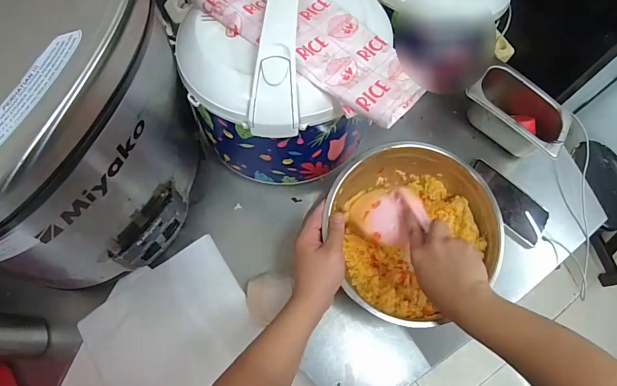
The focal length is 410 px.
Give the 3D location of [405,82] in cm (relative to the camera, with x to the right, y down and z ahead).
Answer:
(9.2, -11.1, 38.1)

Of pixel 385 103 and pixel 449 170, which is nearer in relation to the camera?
pixel 385 103

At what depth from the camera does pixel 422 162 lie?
549mm

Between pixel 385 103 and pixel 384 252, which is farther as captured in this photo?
pixel 384 252

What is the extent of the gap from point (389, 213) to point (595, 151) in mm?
945

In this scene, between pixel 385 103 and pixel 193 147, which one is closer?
pixel 385 103

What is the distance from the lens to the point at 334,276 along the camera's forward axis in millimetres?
437

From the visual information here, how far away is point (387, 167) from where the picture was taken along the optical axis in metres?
0.565

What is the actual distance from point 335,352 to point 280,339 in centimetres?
16.8

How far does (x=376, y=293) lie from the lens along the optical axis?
0.512m

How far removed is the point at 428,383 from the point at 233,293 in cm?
97.9

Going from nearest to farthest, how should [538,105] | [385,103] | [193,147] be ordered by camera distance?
1. [385,103]
2. [193,147]
3. [538,105]

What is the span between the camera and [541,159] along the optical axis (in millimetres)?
649

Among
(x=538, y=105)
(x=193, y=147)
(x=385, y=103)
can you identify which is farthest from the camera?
(x=538, y=105)

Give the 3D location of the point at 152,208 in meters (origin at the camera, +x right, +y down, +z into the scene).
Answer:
(-0.178, 0.013, 0.439)

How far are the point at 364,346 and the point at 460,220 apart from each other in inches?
8.67

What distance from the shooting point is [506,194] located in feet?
2.002

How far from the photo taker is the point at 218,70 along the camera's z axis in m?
0.404

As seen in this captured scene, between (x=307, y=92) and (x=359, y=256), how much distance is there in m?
0.255

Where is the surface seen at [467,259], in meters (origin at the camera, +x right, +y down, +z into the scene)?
(0.172, 0.069, 0.411)

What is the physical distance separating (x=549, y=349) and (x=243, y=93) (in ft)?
1.264

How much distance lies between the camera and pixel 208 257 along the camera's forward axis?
55.9 centimetres

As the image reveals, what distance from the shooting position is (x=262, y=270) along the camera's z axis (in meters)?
0.552
